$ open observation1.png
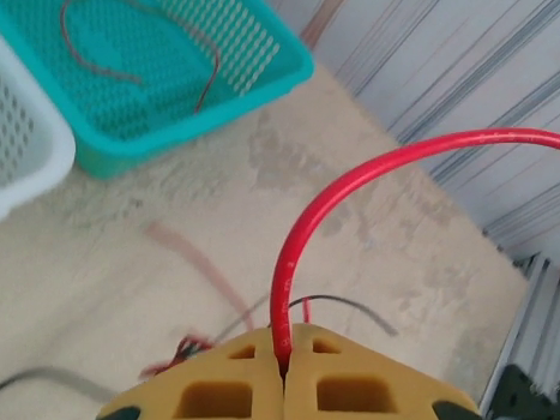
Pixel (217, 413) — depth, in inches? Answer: 3.0 inches
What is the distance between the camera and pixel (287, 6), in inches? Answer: 28.7 inches
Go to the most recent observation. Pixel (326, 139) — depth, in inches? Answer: 23.2 inches
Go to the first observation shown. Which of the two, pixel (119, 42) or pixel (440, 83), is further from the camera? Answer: pixel (440, 83)
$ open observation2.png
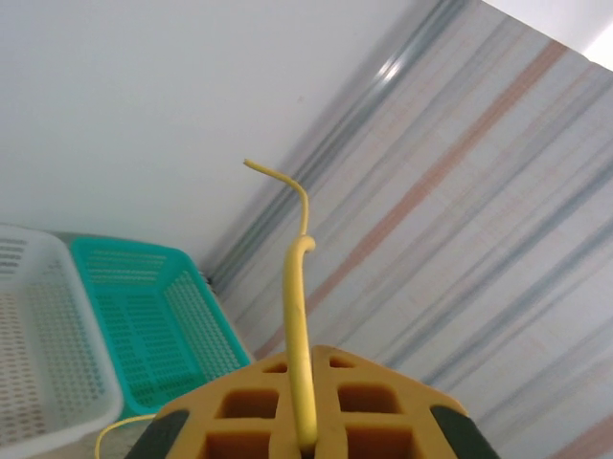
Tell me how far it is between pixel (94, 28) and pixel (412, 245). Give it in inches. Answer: 27.1 inches
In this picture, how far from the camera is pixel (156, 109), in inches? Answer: 25.8 inches
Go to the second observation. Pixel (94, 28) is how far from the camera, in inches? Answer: 20.3 inches
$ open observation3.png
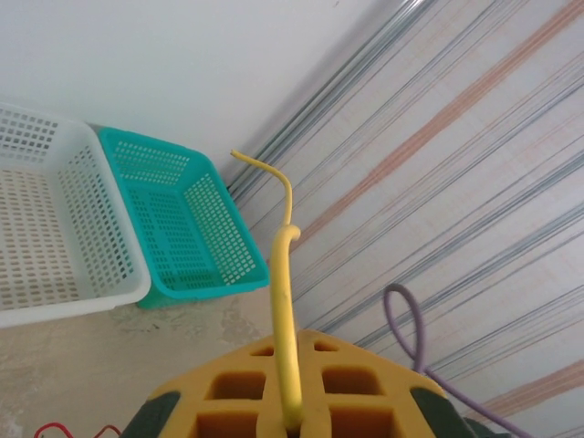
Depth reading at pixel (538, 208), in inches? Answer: 26.1 inches
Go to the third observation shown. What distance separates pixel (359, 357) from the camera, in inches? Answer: 2.9 inches
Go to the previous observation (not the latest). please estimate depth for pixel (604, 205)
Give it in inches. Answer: 25.7 inches
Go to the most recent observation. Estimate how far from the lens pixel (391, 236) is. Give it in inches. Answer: 31.9 inches
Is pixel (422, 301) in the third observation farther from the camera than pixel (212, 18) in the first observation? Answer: yes
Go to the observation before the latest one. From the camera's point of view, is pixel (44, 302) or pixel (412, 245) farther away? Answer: pixel (412, 245)
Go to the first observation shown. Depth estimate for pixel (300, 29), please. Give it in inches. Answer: 29.0 inches
